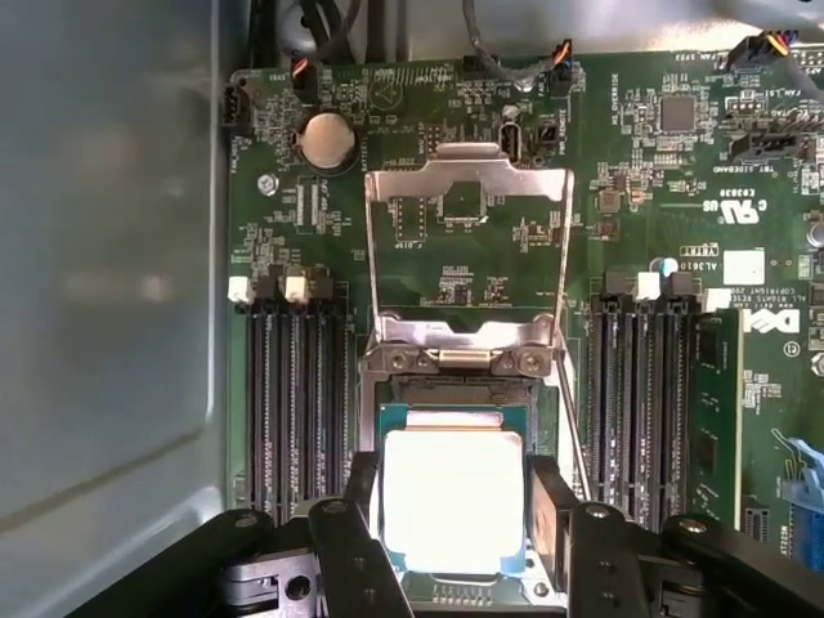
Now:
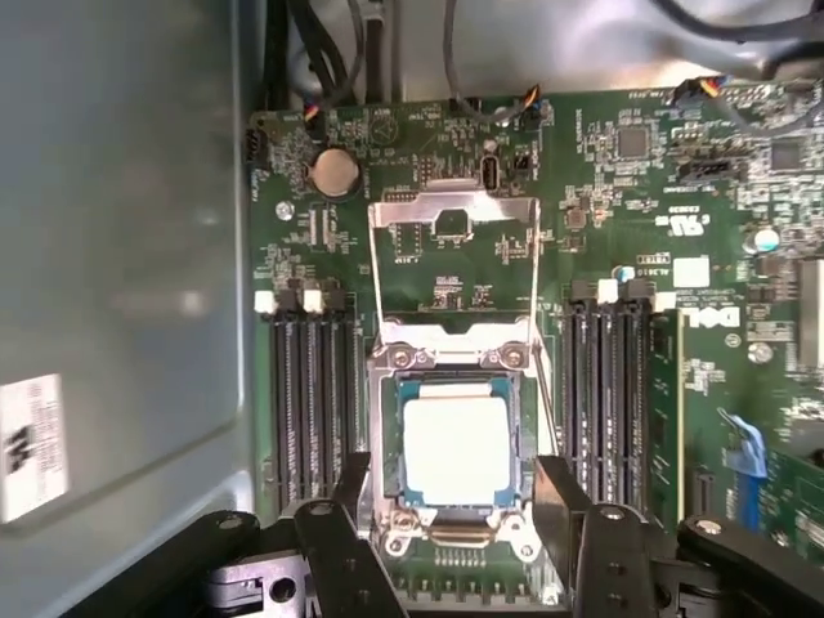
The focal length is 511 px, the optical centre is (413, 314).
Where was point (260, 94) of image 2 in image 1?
[244, 52]
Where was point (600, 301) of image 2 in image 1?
[639, 298]
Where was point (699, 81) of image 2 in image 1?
[765, 37]
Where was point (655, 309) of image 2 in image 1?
[706, 309]
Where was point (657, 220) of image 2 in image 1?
[705, 205]
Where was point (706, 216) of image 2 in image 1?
[763, 202]
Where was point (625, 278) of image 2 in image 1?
[667, 272]
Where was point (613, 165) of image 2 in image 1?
[654, 139]
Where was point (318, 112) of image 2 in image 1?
[308, 67]
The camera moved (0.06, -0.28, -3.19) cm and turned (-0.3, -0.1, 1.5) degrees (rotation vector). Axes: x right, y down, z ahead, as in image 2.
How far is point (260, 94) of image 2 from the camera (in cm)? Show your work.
In image 1: (244, 52)
Lens distortion: small
With the camera's turn undone = (244, 52) rotated by (0.3, 0.1, -1.5) degrees = (238, 53)
Disparity in y = 53 - 94 = -41 px
Pixels from centre = 53 - 314 = -261 px
Depth = (focal length × move down - pixels from centre × move ahead) / disparity = (511 × (-0.28) - (-261) × (-3.19)) / (-41) = (-143.08 - 832.59) / (-41) = -975.67 / (-41) = 23.8 cm
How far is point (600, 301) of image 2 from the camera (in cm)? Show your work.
In image 1: (639, 298)
Lens distortion: small
With the camera's turn undone = (639, 298) rotated by (0.3, 0.1, -1.5) degrees = (640, 289)
Disparity in x = 640 - 600 = 40 px
Pixels from centre = 640 - 413 = 227 px
Depth = (focal length × move right - pixels from centre × move ahead) / disparity = (511 × 0.06 - 227 × (-3.19)) / 40 = (30.66 - (-724.13)) / 40 = 754.79 / 40 = 18.9 cm
